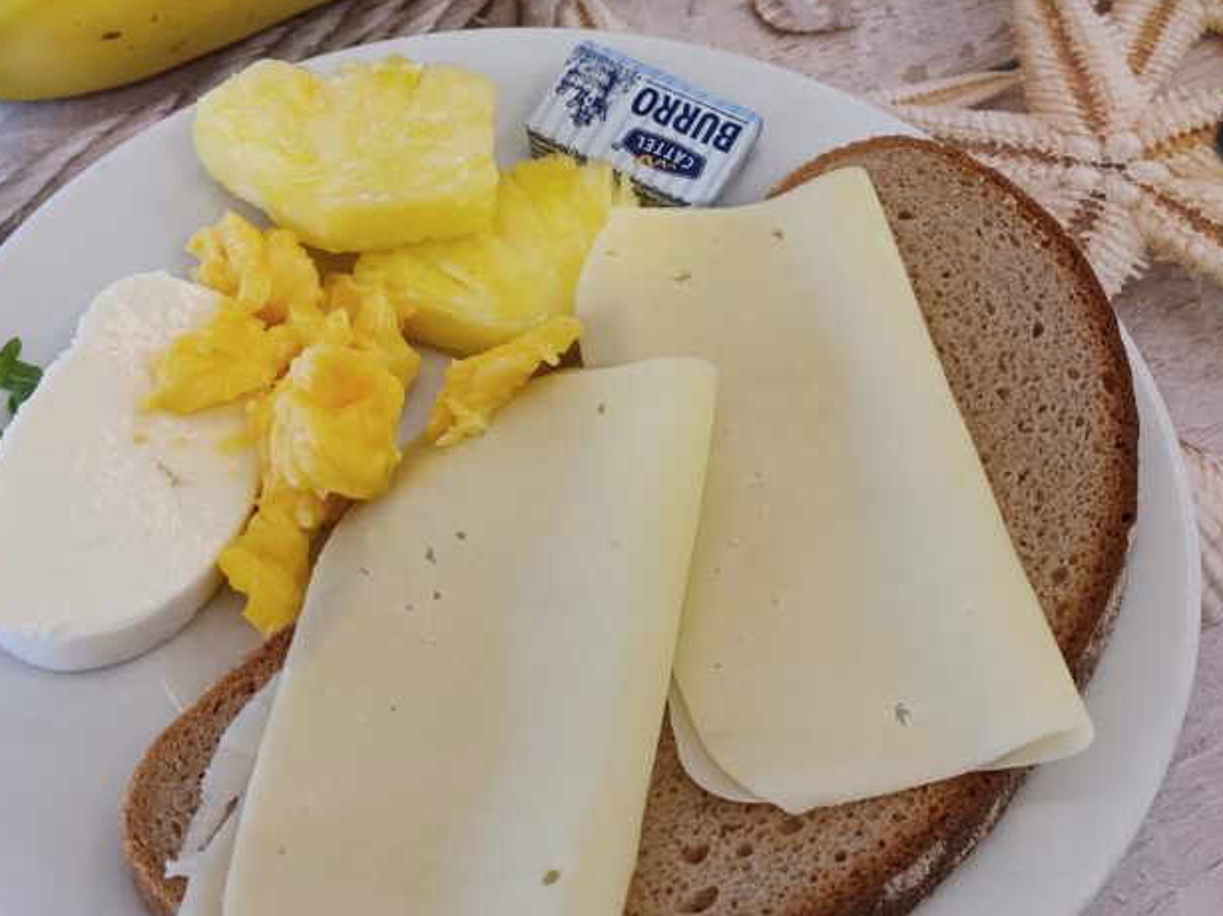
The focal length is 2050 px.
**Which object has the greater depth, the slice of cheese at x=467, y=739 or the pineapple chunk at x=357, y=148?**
pineapple chunk

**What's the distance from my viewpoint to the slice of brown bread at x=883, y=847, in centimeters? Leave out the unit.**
30.9

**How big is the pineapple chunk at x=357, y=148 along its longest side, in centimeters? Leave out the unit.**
5.7

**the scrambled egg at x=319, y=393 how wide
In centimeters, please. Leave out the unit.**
5.5

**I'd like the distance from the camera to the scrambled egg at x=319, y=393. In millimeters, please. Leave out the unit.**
340

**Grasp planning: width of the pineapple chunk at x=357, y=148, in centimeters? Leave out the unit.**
3.6

